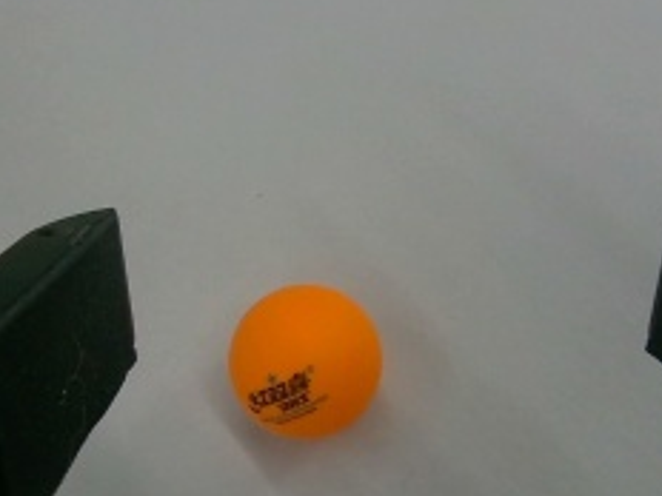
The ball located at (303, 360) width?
It measures about 4 centimetres.
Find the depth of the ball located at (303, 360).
It's 14 centimetres away.
